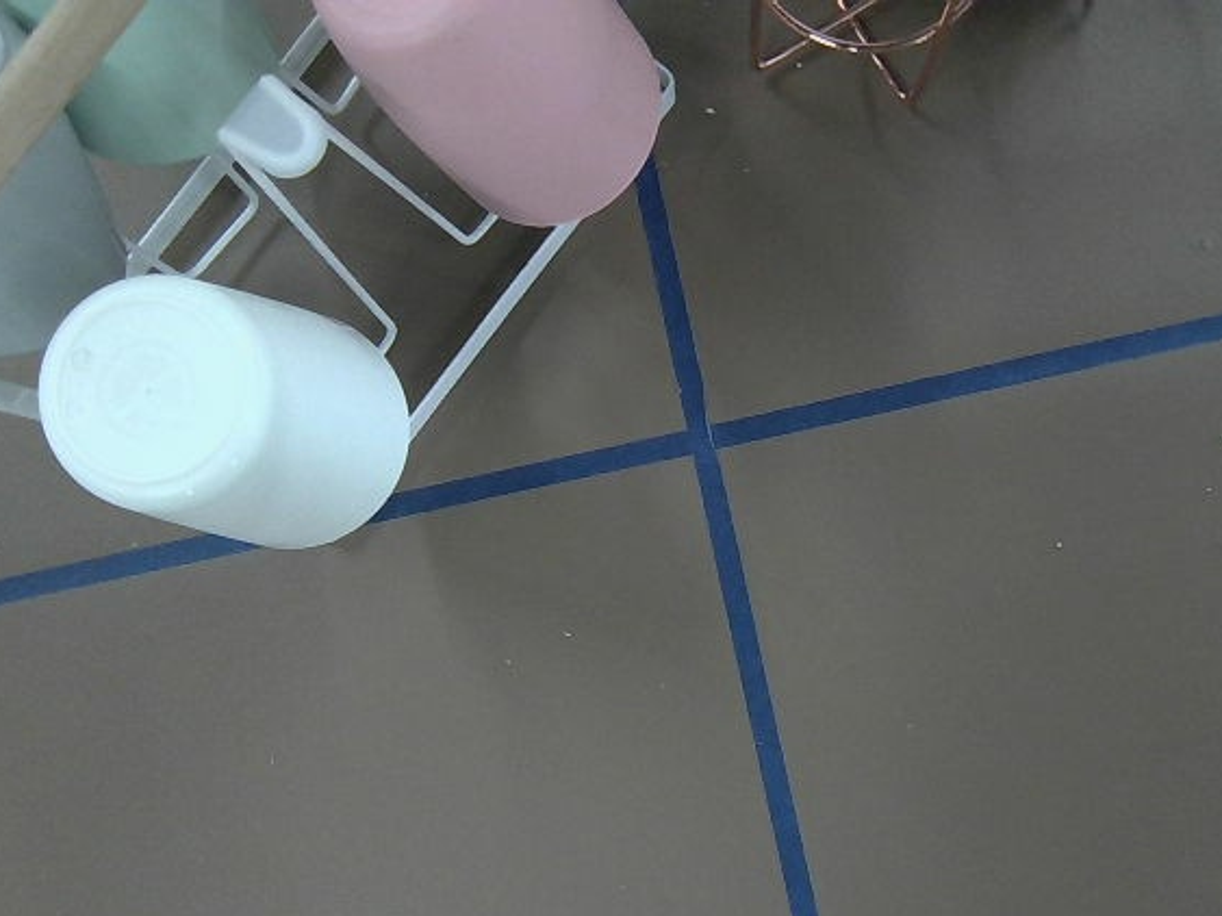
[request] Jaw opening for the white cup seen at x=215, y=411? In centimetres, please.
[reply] Around 6.0 cm across.
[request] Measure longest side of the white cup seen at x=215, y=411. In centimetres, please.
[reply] around 9.8 cm
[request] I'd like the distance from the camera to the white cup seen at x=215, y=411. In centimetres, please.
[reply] 23.7 cm or so.
